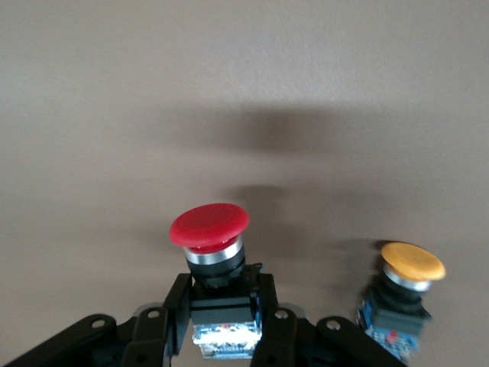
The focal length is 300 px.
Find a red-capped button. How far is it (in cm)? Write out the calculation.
Location: (206, 228)
Opposite edges: (172, 241), (248, 215)
Span in the image = √((248 − 172)² + (241 − 215)²) = 80 px
Actual span ≈ 3.9 cm
Distance from the camera = focal length × actual span ÷ span in the image = 300 × 3.9 ÷ 80 = 14.6 cm
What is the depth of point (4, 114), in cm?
23.9
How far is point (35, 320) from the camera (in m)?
0.294
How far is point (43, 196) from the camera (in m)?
0.255
